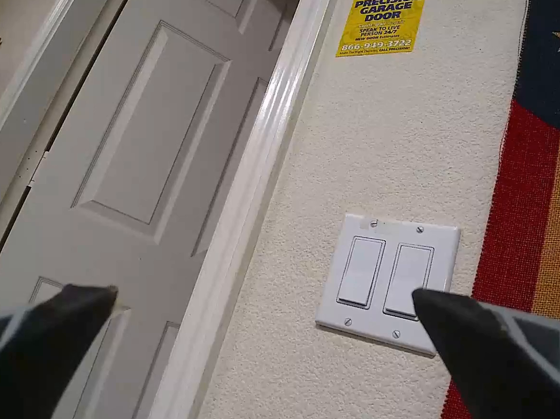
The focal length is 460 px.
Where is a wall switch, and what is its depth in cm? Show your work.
Location: (385, 281)
Endpoints: (372, 341), (402, 221)
Size in the image = sqrt((402 - 372)^2 + (341 - 221)^2) = 124 px
Real size ≈ 11.2 cm
Distance from the camera = focal length * real size / size in the image = 460 * 11.2 / 124 = 41.5 cm
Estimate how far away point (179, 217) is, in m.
1.29
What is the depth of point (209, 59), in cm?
140.2
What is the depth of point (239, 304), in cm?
49.3
